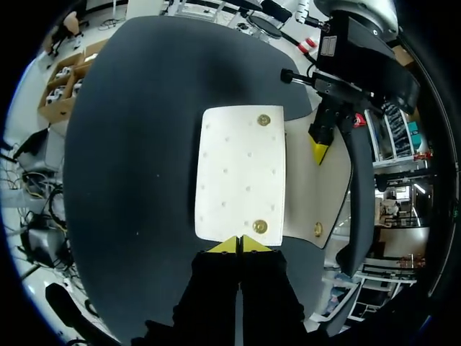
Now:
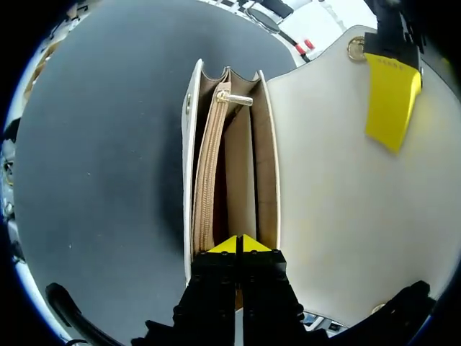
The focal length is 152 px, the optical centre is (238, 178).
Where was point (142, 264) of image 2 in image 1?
[200, 240]
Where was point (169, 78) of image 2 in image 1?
[208, 103]
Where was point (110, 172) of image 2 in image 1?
[176, 174]
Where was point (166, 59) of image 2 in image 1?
[202, 86]
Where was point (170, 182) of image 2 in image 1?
hidden
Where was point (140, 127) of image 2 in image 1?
[195, 142]
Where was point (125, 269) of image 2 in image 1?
[185, 246]
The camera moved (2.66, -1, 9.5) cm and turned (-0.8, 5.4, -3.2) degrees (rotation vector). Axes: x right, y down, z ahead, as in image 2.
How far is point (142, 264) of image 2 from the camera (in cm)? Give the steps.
Match in image 1: (200, 240)
Lens distortion: too large to triangulate
Depth ≈ 14.3 cm
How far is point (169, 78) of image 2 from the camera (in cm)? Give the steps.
Match in image 1: (208, 103)
Lens distortion: too large to triangulate
Depth ≈ 17.6 cm
